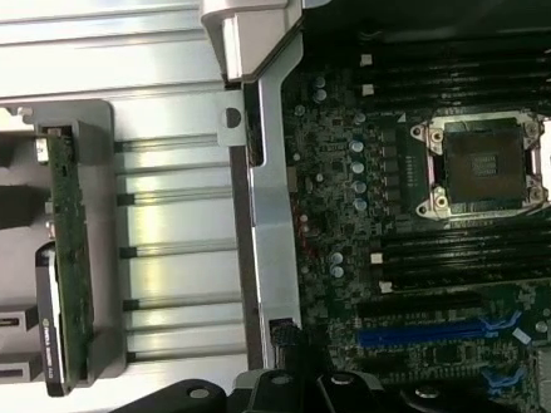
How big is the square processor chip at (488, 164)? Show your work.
Real size ≈ 5.7 cm
Endpoints: (445, 168), (523, 162)
Size in the image = √((523 − 445)² + (168 − 162)²) = 78 px
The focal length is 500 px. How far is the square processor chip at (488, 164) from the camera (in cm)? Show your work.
Distance = focal length × real size ÷ size in the image = 500 × 5.7 ÷ 78 = 36.5 cm
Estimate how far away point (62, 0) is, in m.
0.368
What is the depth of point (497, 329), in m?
0.355
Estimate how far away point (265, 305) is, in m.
0.204
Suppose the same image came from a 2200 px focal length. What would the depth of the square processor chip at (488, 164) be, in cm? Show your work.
Distance = focal length × real size ÷ size in the image = 2200 × 5.7 ÷ 78 = 160.8 cm
